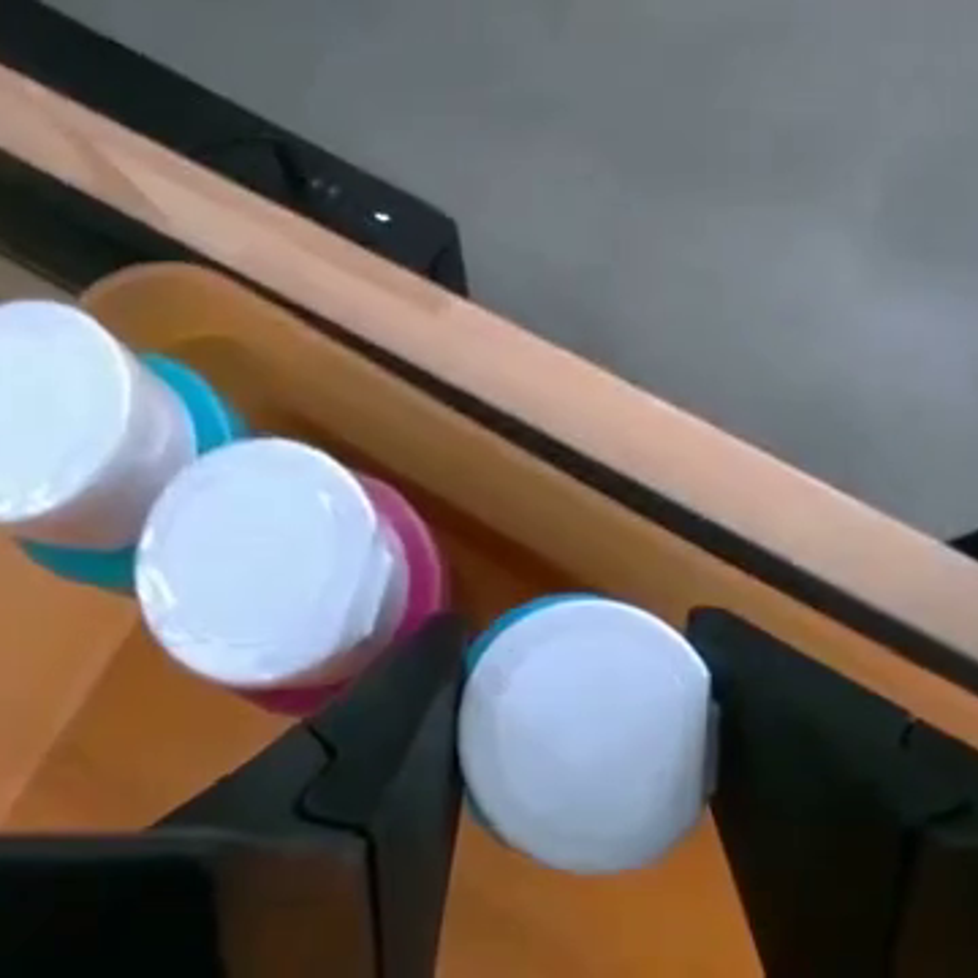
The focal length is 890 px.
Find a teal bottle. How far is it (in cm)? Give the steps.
Location: (585, 732)
Edge pixels: (580, 873), (594, 596)
Size in the image = sqrt((594 - 580)^2 + (873 - 596)^2) = 277 px
True size ≈ 2.7 cm
Depth = focal length * true size / size in the image = 890 * 2.7 / 277 = 8.7 cm
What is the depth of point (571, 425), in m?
0.197
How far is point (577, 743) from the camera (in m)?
0.089
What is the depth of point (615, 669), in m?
0.091
